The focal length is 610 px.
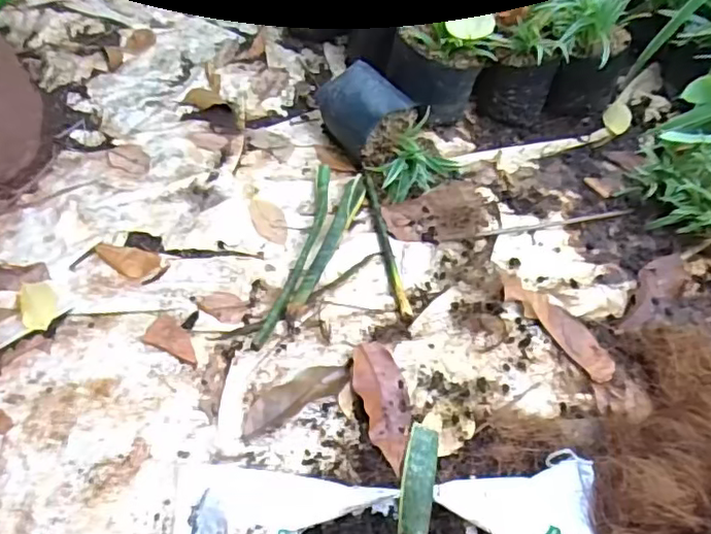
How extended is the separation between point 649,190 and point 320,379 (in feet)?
1.914

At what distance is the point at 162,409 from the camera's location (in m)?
0.699

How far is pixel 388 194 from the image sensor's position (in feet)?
2.941

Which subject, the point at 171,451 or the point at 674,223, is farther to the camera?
the point at 674,223

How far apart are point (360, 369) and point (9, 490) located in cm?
39.4

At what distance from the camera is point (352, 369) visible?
72.3 cm

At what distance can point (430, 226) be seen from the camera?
34.79 inches

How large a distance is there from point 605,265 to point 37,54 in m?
0.976

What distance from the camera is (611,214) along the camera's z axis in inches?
36.49

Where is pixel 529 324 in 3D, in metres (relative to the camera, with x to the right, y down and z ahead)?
(0.231, 0.076, 0.812)

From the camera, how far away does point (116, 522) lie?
629mm

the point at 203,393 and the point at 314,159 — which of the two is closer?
the point at 203,393

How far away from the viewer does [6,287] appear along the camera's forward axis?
0.775m

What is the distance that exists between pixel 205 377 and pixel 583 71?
0.734 m

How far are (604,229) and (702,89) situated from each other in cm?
24.5

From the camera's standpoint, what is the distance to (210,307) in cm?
76.8

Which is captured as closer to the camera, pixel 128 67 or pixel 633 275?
pixel 633 275

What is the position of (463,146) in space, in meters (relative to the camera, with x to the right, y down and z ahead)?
(0.174, -0.194, 0.988)

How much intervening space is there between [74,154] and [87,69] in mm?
189

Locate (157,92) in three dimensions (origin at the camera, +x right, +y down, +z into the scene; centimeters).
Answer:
(-32.5, -28.6, 100.2)

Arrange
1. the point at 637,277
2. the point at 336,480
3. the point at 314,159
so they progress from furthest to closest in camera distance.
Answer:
the point at 314,159, the point at 637,277, the point at 336,480

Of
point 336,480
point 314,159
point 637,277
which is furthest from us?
point 314,159

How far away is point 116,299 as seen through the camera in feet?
2.509
